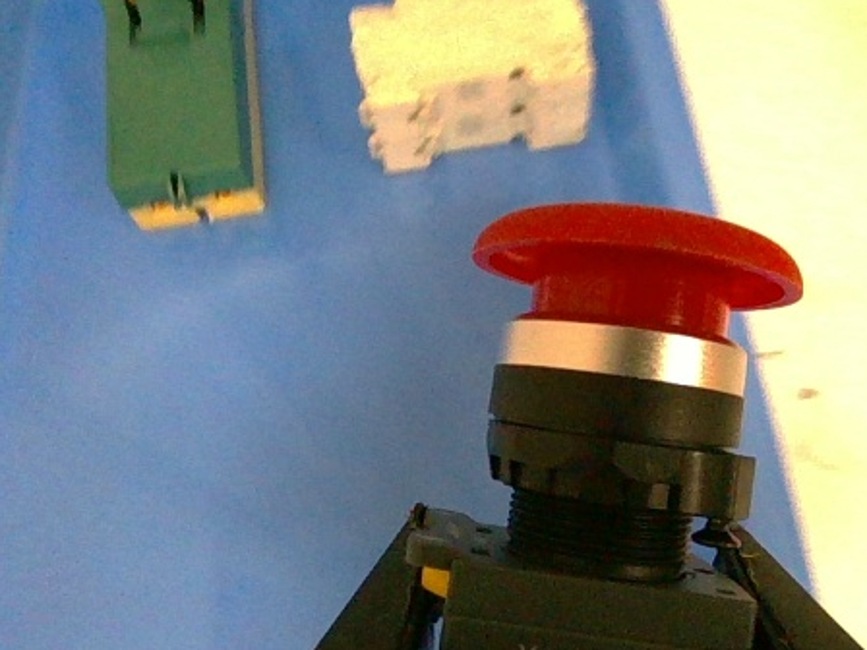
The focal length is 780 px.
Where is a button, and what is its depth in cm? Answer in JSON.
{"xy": [620, 463], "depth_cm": 7.8}
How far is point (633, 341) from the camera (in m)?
0.080
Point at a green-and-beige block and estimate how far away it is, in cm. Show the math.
Location: (175, 57)
Opposite edges: (105, 57), (253, 44)
Apparent span = sqrt((253 - 105)**2 + (57 - 44)**2) = 149 px
Real span ~ 4.8 cm
Depth = focal length * real span / apparent span = 780 * 4.8 / 149 = 25.1 cm
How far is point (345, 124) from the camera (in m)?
0.274
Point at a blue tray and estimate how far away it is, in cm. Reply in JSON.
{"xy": [49, 521], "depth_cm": 22.4}
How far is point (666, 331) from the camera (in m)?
0.080
